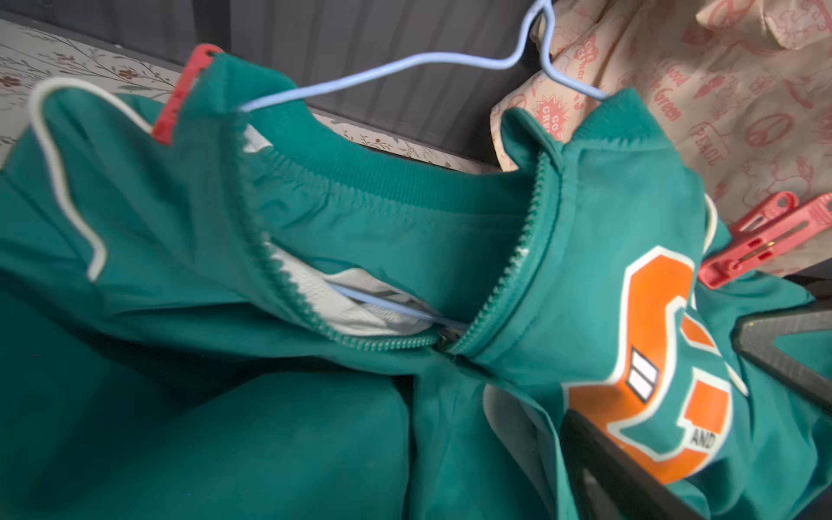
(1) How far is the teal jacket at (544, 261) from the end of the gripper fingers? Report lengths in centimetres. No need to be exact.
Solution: 6 cm
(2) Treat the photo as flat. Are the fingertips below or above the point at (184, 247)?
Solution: Below
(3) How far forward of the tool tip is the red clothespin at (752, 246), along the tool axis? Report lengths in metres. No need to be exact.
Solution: 0.06 m
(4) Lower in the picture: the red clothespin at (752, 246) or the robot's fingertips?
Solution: The robot's fingertips
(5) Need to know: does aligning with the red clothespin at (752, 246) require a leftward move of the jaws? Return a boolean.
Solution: False
